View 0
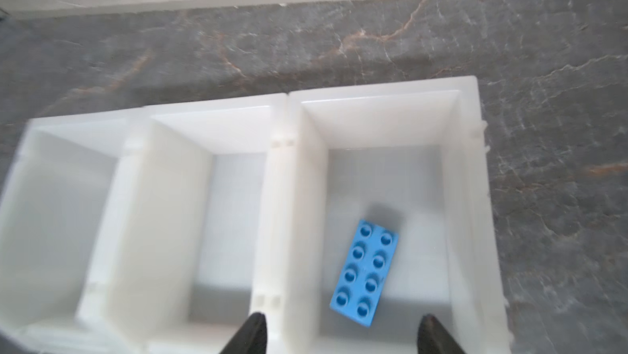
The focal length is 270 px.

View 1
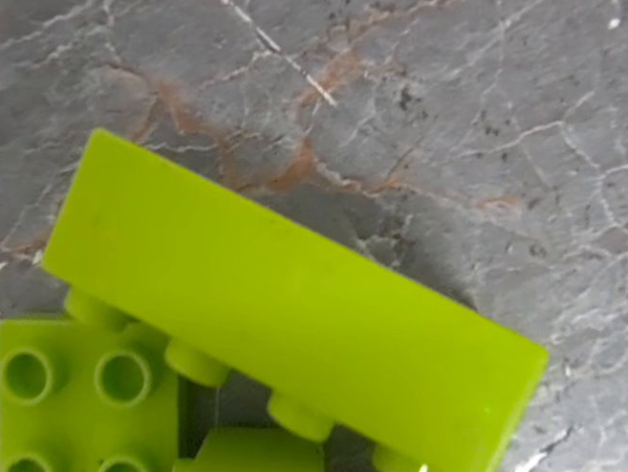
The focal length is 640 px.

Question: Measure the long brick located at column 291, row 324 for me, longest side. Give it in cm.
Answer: 6.3 cm

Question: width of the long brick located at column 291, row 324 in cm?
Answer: 1.9 cm

